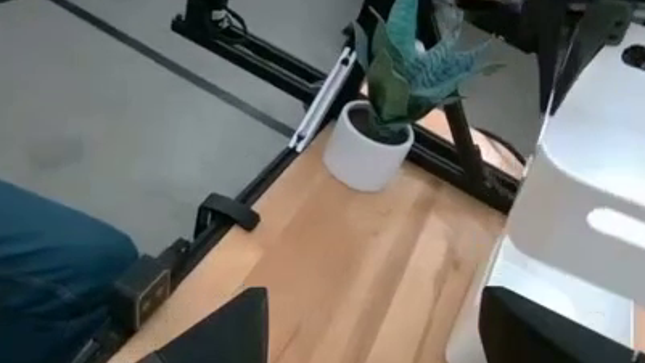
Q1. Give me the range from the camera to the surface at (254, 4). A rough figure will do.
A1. Depth: 2784 mm.

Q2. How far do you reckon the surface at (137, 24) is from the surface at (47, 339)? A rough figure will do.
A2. I get 1926 mm.

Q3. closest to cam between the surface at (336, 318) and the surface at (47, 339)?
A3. Looks like the surface at (336, 318).

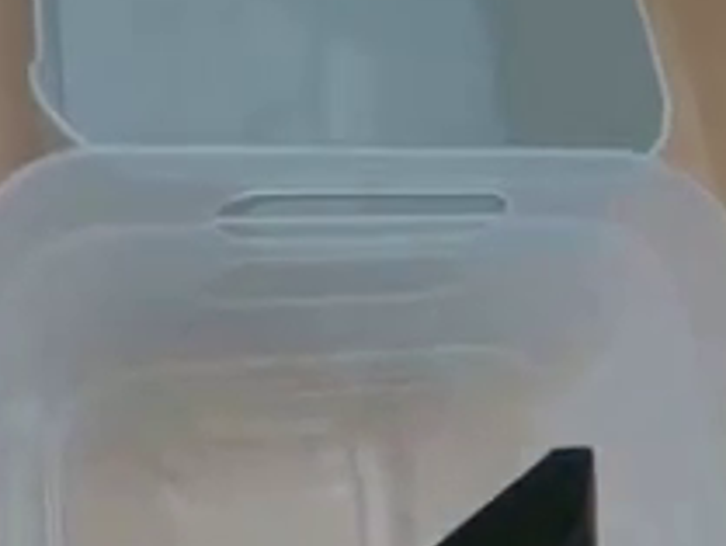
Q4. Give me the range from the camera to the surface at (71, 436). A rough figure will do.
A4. Depth: 278 mm.

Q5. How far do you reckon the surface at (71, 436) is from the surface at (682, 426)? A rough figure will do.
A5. I get 144 mm.

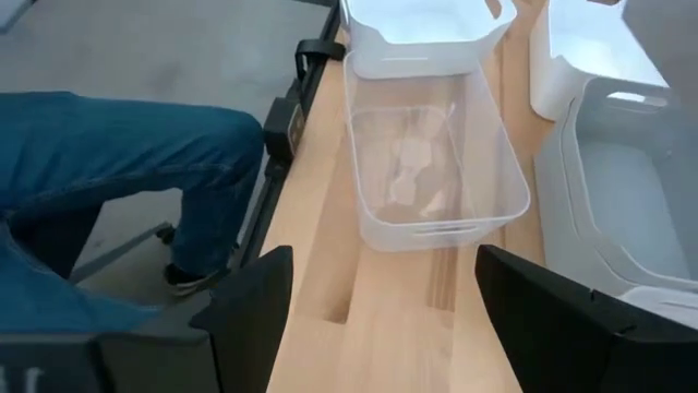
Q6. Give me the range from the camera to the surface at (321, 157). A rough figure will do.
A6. Depth: 381 mm.

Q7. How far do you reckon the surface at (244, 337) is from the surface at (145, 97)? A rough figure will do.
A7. I get 1635 mm.

